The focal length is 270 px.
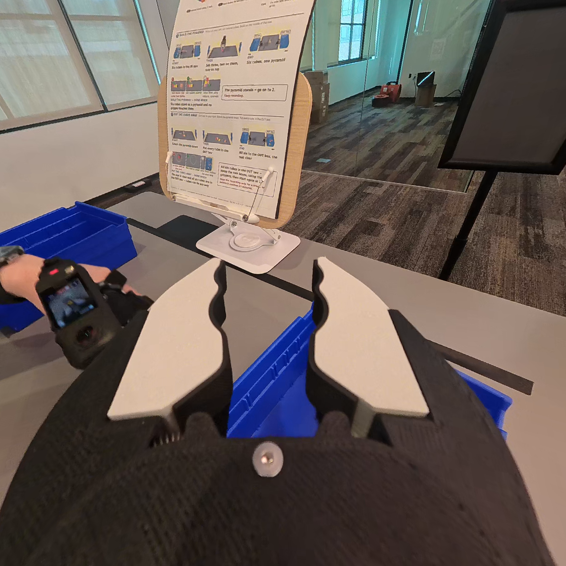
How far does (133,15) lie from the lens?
249.4 cm

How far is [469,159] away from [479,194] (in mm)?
116

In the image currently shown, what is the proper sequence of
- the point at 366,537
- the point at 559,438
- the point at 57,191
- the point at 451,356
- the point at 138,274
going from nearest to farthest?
the point at 366,537 < the point at 559,438 < the point at 451,356 < the point at 138,274 < the point at 57,191

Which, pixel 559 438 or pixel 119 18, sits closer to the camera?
pixel 559 438

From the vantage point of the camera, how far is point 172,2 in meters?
2.480

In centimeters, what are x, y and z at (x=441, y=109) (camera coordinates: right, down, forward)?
(292.0, -326.2, 496.6)

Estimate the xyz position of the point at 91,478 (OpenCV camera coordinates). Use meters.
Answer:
(-0.037, 0.037, 0.051)

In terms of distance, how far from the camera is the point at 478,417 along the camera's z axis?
64 mm

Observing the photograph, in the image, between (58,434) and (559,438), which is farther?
(559,438)

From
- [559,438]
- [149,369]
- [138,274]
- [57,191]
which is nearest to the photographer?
[149,369]

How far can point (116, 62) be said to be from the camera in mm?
2510

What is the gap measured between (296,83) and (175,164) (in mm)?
293

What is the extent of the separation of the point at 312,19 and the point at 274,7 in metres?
5.916

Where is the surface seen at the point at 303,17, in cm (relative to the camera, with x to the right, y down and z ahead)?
(2.7, -36.0, 34.7)

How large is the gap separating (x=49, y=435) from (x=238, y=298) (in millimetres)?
454

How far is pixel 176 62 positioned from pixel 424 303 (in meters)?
0.619

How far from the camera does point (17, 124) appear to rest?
6.843 feet

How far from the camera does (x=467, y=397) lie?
69 mm

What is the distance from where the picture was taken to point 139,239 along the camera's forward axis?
688 mm

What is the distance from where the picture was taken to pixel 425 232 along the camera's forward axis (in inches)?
76.09

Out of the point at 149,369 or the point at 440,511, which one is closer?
the point at 440,511

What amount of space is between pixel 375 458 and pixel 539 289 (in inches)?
76.15

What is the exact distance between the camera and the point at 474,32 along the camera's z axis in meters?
4.657
